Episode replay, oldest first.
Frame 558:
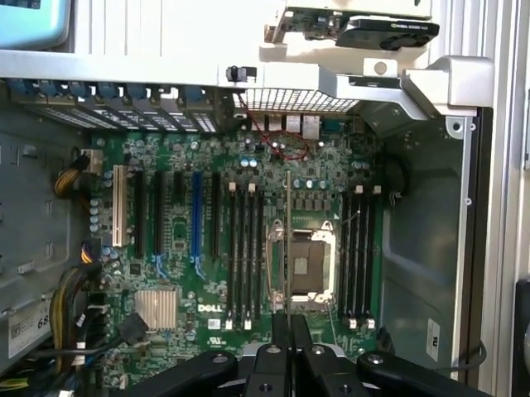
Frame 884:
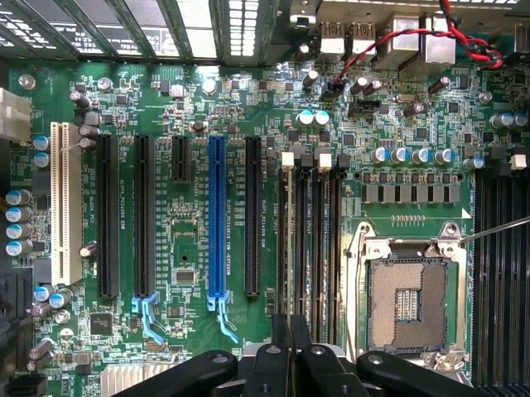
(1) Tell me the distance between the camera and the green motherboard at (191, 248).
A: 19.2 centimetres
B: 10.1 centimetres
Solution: A
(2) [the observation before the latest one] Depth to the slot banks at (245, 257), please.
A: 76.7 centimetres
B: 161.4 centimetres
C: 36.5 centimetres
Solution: C
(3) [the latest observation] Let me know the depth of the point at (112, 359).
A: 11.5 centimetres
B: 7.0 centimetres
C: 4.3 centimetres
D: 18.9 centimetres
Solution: D
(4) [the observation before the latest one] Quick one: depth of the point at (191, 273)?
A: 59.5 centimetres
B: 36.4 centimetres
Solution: B
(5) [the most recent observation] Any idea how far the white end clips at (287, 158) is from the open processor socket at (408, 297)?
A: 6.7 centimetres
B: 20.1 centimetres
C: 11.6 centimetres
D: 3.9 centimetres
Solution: C
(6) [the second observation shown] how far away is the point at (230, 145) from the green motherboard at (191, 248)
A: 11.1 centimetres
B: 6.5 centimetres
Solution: B
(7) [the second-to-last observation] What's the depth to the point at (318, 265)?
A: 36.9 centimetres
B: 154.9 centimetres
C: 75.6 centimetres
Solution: A
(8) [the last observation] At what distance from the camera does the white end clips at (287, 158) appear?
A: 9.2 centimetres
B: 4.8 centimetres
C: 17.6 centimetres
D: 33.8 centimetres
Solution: C
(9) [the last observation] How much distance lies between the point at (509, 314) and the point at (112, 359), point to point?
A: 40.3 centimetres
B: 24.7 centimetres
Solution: B
